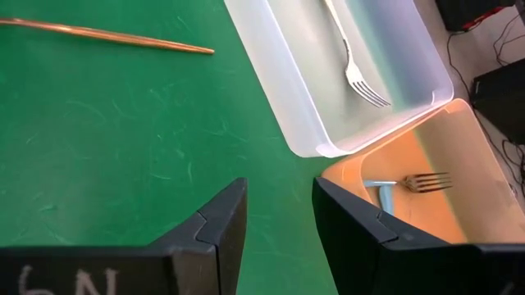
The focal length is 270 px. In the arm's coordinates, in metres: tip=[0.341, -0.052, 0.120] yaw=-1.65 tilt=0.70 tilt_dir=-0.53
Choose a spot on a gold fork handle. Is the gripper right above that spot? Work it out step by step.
Gold fork handle: pixel (86, 32)
Going straight down, the gripper lands at: (221, 205)
Gap right in the image ≈ -0.117 m
Gap up in the image ≈ 0.133 m
Image right, in the arm's axes = (cos(yaw), sin(yaw)) = (cos(-1.65), sin(-1.65)) = (-0.079, -0.997)
Image up, in the arm's axes = (-sin(yaw), cos(yaw)) = (0.997, -0.079)
Move = gap right × image right + gap up × image up = -0.117 × (-0.079, -0.997) + 0.133 × (0.997, -0.079) = (0.142, 0.106) m
Target = tip + move = (0.341, -0.052) + (0.142, 0.106) = (0.483, 0.054) m
Length of the move = √(0.142² + 0.106²) = 0.177 m
Lined up (within 0.02 m)? 0.177 ≥ 0.02, so no
